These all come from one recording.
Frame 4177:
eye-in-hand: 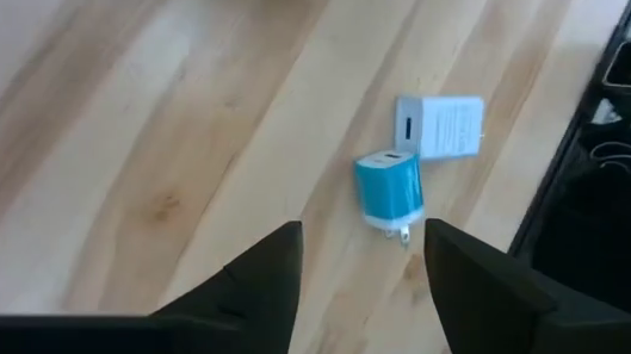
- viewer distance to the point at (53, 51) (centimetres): 14.0
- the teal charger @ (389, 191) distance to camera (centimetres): 19.3
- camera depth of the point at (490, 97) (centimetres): 25.4
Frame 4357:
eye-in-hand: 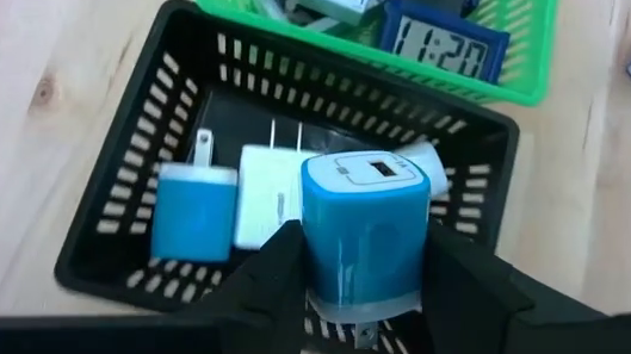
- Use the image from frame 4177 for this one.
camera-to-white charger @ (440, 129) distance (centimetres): 20.7
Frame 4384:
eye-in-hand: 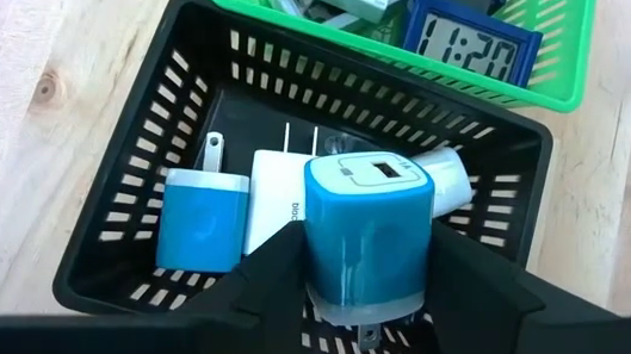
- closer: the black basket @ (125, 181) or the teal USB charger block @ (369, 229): teal USB charger block
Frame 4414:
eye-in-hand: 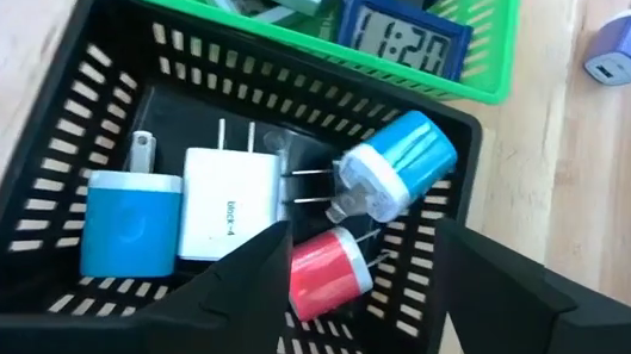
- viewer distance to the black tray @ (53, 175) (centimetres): 13.2
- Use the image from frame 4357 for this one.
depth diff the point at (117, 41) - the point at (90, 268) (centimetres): 5.6
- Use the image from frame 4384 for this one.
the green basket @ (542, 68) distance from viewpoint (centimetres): 16.7
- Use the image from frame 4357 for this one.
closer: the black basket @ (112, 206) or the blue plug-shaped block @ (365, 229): blue plug-shaped block
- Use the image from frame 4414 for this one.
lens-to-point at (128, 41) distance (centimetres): 14.5
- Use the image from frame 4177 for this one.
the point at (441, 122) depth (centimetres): 20.7
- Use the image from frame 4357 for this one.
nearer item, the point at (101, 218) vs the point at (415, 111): point at (101, 218)
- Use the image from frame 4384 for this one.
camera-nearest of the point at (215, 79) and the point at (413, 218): point at (413, 218)
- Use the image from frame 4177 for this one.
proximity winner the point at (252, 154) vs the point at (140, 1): point at (140, 1)
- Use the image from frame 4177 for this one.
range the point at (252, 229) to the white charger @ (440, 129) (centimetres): 11.3
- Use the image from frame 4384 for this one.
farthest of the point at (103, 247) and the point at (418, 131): point at (418, 131)
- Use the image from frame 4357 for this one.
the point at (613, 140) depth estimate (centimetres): 23.1
